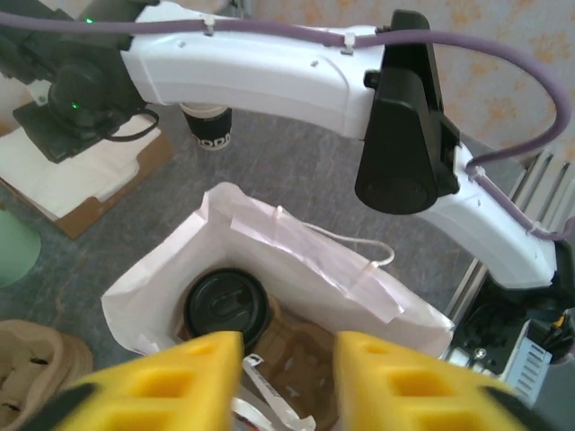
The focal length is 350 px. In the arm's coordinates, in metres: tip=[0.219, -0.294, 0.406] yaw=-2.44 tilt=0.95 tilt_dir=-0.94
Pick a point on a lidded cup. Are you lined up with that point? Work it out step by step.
Lidded cup: at (226, 308)
Going straight down, the gripper lands at: (262, 393)
Gap right in the picture ≈ -0.039 m
Gap up in the picture ≈ 0.075 m
Picture right, in the arm's axes = (cos(yaw), sin(yaw)) = (cos(-2.44), sin(-2.44)) = (-0.764, -0.645)
Picture up, in the arm's axes = (-sin(yaw), cos(yaw)) = (0.645, -0.764)
Move = gap right × picture right + gap up × picture up = -0.039 × (-0.764, -0.645) + 0.075 × (0.645, -0.764) = (0.078, -0.032) m
New position = tip + move = (0.219, -0.294) + (0.078, -0.032) = (0.297, -0.326) m
Length of the move = √(0.078² + (-0.032)²) = 0.084 m
Lined up (within 0.02 m)? 0.084 ≥ 0.02, so no
